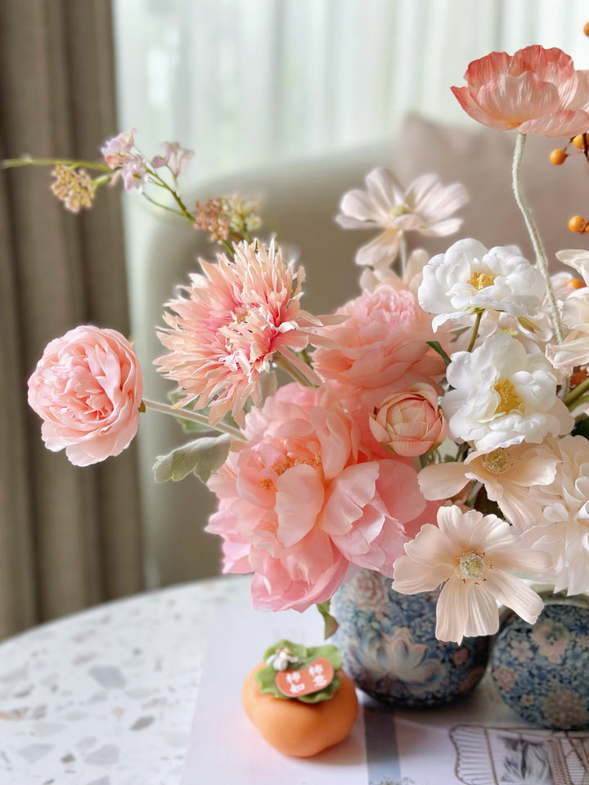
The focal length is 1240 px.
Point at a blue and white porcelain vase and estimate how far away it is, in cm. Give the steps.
Pixel: (401, 644)
Endpoints: (334, 597), (466, 692)
Size in pixels = √((466 - 334)² + (692 - 597)²) = 163 px
True size ≈ 11.7 cm
Depth = focal length × true size / size in pixels = 1240 × 11.7 / 163 = 89.0 cm
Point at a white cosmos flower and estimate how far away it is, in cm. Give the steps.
Pixel: (469, 571)
Endpoints: (404, 545), (541, 601)
Size in pixels = √((541 - 404)² + (601 - 545)²) = 148 px
True size ≈ 9.0 cm
Depth = focal length × true size / size in pixels = 1240 × 9.0 / 148 = 75.4 cm
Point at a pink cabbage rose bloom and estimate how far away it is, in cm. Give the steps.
Pixel: (310, 501)
Endpoints: (307, 388), (310, 604)
Size in pixels = √((310 - 307)² + (604 - 388)²) = 216 px
True size ≈ 13.6 cm
Depth = focal length × true size / size in pixels = 1240 × 13.6 / 216 = 78.1 cm
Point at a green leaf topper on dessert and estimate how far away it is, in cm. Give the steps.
Pixel: (298, 664)
Endpoints: (256, 673), (340, 668)
Size in pixels = √((340 - 256)² + (673 - 668)²) = 84 px
True size ≈ 6.3 cm
Depth = focal length × true size / size in pixels = 1240 × 6.3 / 84 = 93.0 cm
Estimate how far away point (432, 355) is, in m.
0.806
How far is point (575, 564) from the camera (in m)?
0.743
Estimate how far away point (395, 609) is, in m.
0.875
